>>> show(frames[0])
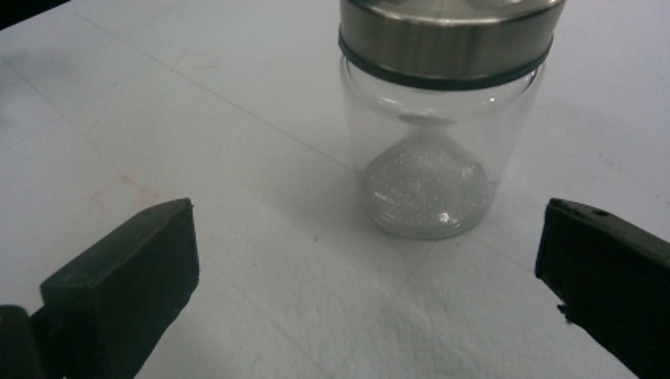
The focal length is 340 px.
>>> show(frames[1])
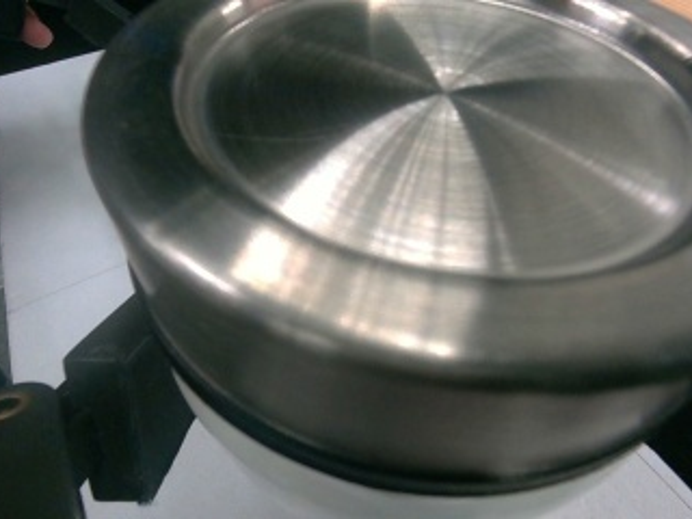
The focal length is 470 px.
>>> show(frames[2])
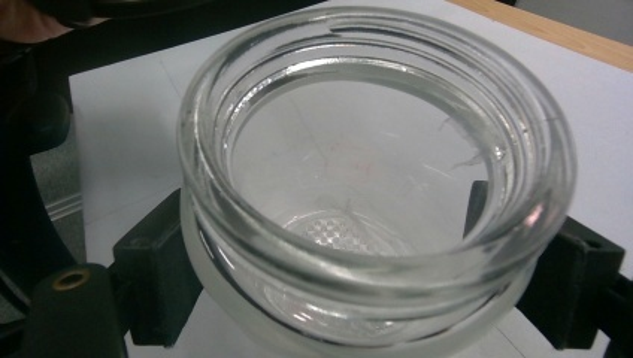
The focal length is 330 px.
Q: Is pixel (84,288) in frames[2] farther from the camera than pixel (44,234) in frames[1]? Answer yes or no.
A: No.
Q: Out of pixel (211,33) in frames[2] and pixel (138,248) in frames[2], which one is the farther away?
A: Pixel (211,33) in frames[2].
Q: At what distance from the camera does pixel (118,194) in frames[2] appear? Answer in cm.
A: 26.5 cm.
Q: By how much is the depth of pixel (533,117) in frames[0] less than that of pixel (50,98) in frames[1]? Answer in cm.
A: 13.4 cm.
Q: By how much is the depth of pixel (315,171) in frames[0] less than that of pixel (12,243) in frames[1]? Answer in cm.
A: 4.6 cm.
